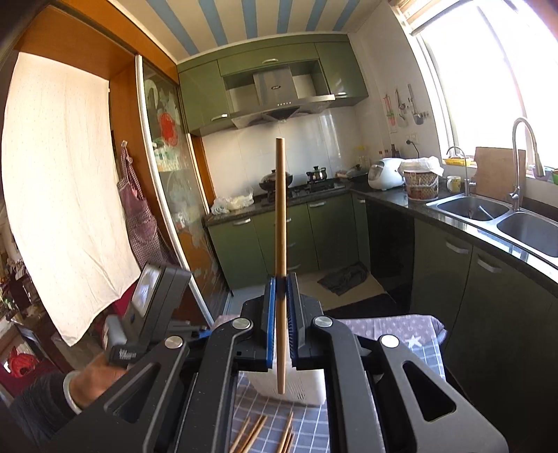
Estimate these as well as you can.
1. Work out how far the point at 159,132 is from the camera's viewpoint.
1241 millimeters.
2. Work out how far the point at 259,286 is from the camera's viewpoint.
2024 millimeters.
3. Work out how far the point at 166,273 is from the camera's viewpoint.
177 millimeters.
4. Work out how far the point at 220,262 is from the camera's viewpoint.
1910 millimeters.
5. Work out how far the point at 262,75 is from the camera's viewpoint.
1648 millimeters.
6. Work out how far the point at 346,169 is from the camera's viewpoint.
2211 millimeters.
